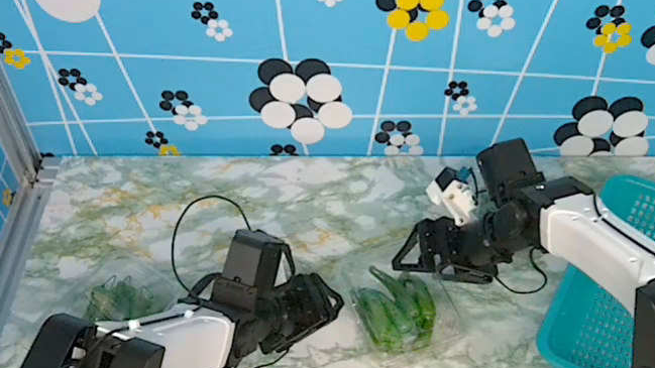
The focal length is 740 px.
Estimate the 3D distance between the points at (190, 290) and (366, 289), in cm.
31.3
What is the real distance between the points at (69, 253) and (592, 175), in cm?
84.4
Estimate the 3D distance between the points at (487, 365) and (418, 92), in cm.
44.2
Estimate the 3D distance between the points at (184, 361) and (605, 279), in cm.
39.6
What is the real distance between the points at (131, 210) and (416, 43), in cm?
50.7
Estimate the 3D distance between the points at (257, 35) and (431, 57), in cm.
26.0
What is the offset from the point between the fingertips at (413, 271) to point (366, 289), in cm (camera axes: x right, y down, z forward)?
-6.2, 2.7, 2.3
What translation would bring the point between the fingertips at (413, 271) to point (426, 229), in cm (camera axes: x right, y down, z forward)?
0.8, -5.8, -8.2
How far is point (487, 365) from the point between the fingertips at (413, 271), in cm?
15.9
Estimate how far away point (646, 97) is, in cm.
116.9
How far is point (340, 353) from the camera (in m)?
1.007
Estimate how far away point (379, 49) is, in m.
1.112
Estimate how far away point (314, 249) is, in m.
1.119
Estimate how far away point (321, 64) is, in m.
1.123
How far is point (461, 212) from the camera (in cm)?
96.0
